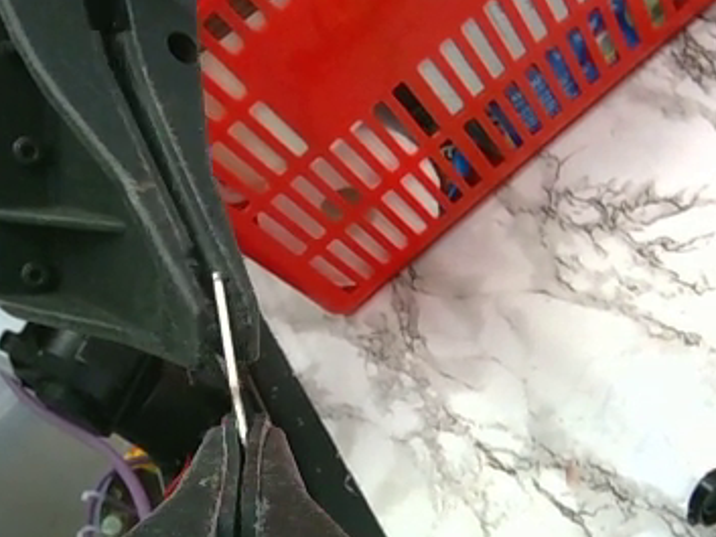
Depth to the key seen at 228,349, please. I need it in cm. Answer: around 14.6cm
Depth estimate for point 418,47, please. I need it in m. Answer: around 0.432m
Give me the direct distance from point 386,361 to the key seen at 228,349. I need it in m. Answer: around 0.341m
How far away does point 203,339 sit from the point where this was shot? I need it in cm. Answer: around 14.6cm
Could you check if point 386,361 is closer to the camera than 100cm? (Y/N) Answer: Y
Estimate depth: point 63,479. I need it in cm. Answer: around 61.9cm
